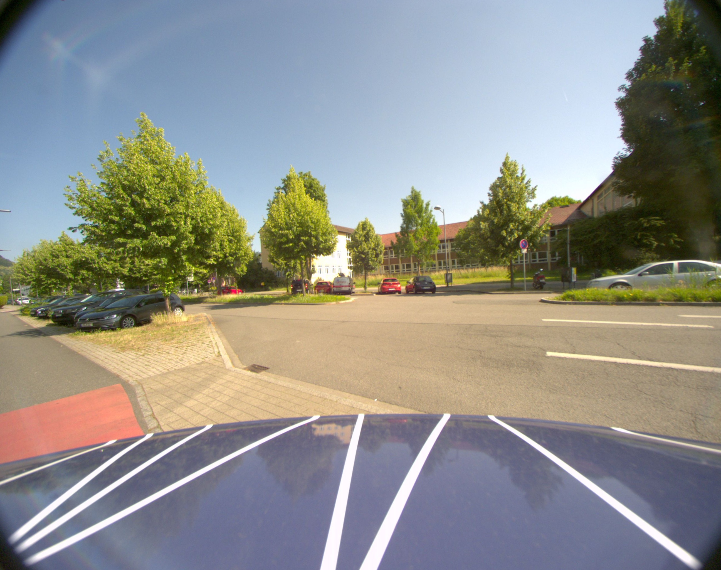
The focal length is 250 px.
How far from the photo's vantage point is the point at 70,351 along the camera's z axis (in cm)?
758

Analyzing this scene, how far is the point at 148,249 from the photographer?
9.33 m

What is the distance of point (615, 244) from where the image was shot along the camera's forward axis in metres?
22.7

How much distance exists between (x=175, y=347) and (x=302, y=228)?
36.0ft

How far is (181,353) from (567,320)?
10.6m

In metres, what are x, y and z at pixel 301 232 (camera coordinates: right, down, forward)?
(-3.77, -3.44, 15.81)

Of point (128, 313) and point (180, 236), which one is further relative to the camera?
point (128, 313)

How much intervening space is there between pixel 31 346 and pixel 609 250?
38.5 m

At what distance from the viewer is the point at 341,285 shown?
23850 mm

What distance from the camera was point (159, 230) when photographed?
32.9ft

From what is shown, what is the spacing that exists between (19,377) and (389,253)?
5788 cm

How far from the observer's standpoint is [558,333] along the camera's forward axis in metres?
6.01

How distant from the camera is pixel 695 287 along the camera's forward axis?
824 cm

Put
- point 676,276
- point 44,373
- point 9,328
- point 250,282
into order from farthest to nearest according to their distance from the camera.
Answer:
point 250,282
point 9,328
point 676,276
point 44,373

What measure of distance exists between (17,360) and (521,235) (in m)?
22.1

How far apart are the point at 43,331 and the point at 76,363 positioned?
1025 cm

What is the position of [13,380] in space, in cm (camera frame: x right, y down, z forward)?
(-709, 189, 515)

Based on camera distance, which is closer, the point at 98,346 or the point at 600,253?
the point at 98,346

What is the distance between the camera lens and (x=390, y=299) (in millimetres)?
16348

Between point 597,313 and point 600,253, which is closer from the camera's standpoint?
point 597,313

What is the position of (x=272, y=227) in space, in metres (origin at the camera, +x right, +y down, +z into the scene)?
(-5.50, -3.68, 15.56)

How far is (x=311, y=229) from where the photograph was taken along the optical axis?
15906 millimetres

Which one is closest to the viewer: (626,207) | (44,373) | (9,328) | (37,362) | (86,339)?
(44,373)
